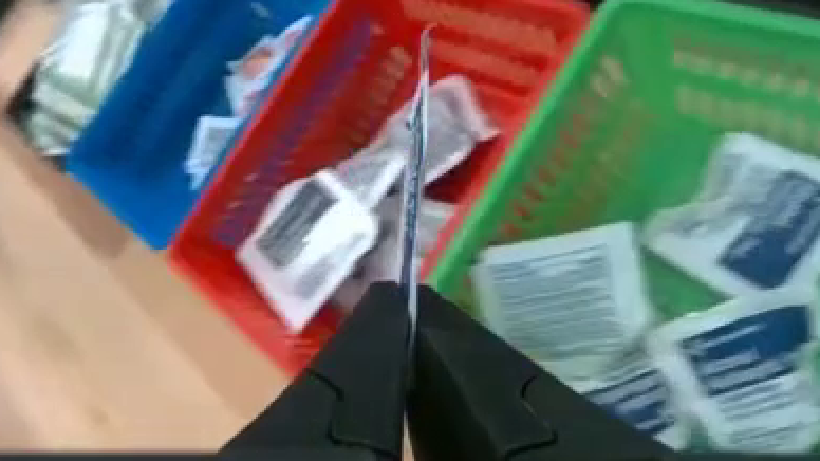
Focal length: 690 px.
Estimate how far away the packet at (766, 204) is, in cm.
21.1
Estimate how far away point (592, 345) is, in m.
0.218
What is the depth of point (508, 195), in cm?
21.2
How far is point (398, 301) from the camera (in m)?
0.099
